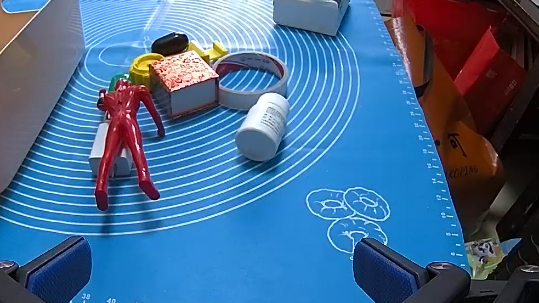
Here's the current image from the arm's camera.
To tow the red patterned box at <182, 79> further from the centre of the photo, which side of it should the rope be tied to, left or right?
left
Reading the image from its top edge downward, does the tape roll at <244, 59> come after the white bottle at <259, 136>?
no
